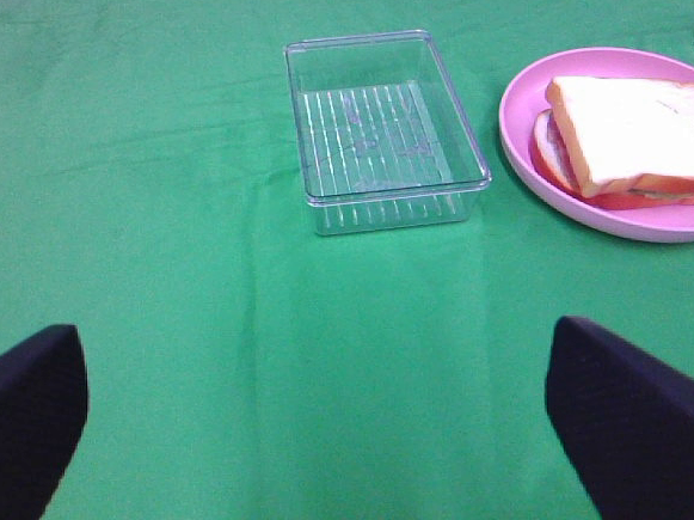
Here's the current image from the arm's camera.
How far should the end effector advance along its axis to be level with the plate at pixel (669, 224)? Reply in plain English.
To be level with the plate at pixel (669, 224), the gripper must still advance 30 centimetres.

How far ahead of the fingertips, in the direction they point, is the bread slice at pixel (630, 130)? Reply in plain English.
Ignoring sideways offset, the bread slice at pixel (630, 130) is ahead of the fingertips along the approach axis by 36 centimetres.

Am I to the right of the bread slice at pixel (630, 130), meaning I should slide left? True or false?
False

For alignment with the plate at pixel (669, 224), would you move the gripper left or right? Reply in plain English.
Measured against the claw, the plate at pixel (669, 224) lies right.

